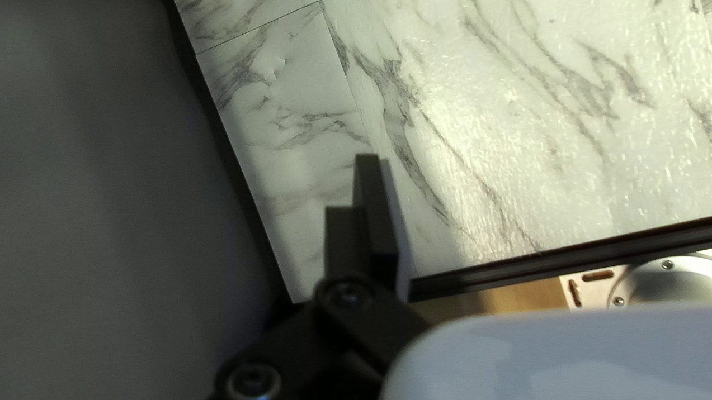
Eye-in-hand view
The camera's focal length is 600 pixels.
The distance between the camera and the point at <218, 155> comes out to 682 millimetres.
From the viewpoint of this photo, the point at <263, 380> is 92 millimetres away.
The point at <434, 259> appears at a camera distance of 650 millimetres.
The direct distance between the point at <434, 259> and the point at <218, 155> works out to 267 millimetres.
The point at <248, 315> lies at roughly 659 millimetres from the camera.
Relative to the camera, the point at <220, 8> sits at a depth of 631 millimetres.
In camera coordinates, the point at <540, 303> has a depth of 631 millimetres.
